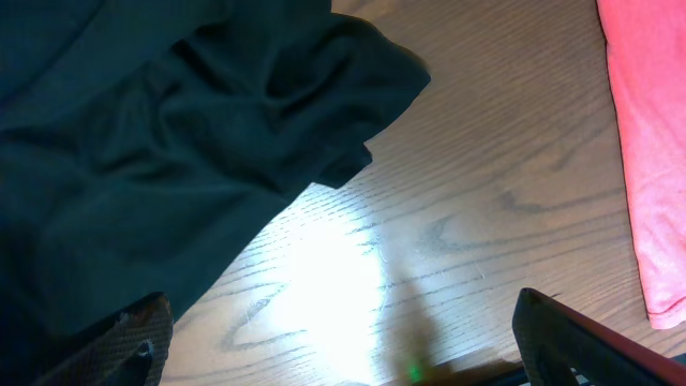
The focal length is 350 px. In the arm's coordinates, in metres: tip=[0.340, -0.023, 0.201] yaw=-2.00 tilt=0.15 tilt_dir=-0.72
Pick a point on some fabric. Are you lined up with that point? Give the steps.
Fabric: at (187, 106)
Spot straight below the gripper: (330, 164)
Offset right in the picture ≈ -0.113 m
Offset up in the picture ≈ 0.047 m
Picture right, in the arm's axes = (cos(yaw), sin(yaw)) = (cos(-2.00), sin(-2.00)) = (-0.416, -0.909)
Picture up, in the arm's axes = (-sin(yaw), cos(yaw)) = (0.909, -0.416)
Move = offset right × picture right + offset up × picture up = -0.113 × (-0.416, -0.909) + 0.047 × (0.909, -0.416) = (0.090, 0.083) m
Target = tip + move = (0.340, -0.023) + (0.090, 0.083) = (0.430, 0.060) m
Length of the move = √(0.090² + 0.083²) = 0.122 m
Lined up (within 0.02 m)? 0.122 ≥ 0.02, so no
